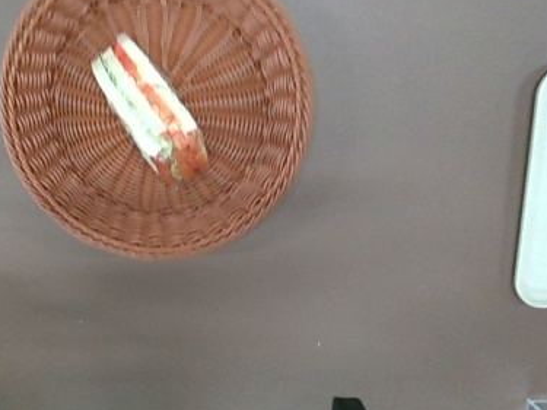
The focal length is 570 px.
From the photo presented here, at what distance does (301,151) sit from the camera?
54.7 cm

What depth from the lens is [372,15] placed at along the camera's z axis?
1.900 feet

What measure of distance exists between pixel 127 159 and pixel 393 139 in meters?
0.277

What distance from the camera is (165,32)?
1.812 ft

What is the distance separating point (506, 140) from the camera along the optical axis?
2.041 feet

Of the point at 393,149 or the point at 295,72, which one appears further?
the point at 393,149

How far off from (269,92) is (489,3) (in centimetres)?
23.4

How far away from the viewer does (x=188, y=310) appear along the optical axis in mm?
634

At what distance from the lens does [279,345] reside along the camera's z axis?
654 mm

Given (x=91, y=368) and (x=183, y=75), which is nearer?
(x=183, y=75)

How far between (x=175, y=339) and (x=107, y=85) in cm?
29.8

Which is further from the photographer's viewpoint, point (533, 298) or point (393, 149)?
point (533, 298)

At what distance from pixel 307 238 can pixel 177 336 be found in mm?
186

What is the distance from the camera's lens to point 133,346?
0.638 meters

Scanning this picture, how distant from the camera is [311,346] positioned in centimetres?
65.8

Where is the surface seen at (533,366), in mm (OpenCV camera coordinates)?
(301, 190, 689)

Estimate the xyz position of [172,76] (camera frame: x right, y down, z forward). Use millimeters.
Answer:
(-101, -128, 560)

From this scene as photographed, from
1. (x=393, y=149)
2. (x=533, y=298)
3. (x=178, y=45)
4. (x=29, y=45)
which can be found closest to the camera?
(x=29, y=45)

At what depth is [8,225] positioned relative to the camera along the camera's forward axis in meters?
0.592

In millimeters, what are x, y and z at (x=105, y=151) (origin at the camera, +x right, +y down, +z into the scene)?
(-173, -56, 569)

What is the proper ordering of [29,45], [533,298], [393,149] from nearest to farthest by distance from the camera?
[29,45] < [393,149] < [533,298]

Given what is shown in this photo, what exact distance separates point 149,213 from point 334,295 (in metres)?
0.227

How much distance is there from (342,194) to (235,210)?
0.122 m
